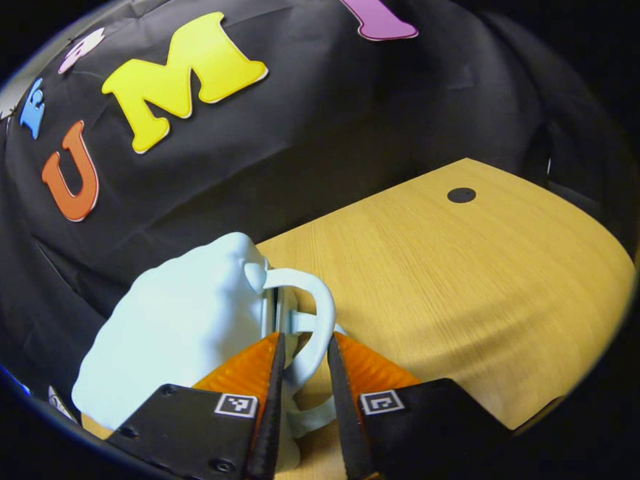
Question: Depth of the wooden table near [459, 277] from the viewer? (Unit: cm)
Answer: Looks like 23.9cm.

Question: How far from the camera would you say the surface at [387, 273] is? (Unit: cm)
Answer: Roughly 29.5cm.

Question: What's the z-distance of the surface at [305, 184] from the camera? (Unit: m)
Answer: Its depth is about 0.441m.

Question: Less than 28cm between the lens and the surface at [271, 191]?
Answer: No.

